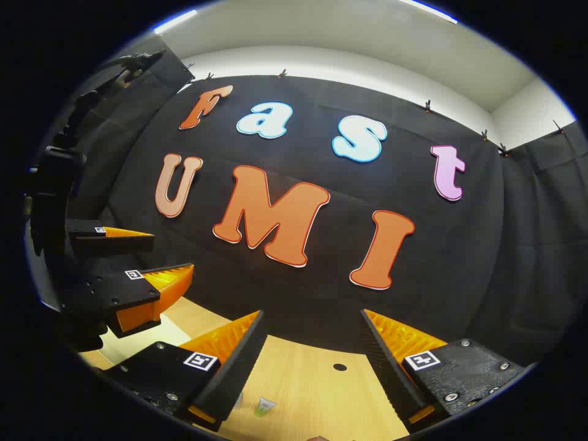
**depth from camera for the surface at (317, 105)
[mm]**
~709 millimeters

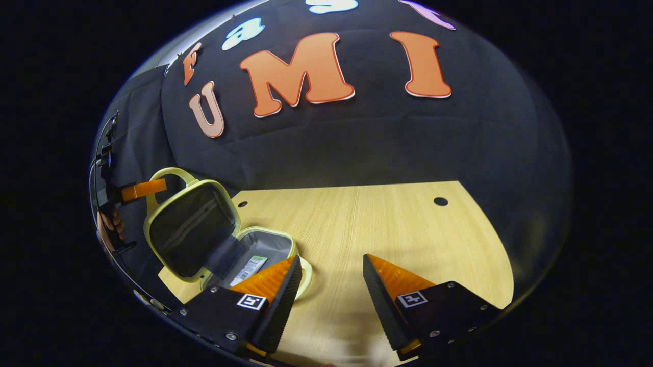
**depth from camera for the tube at pixel (249, 267)
[mm]**
~344 millimeters

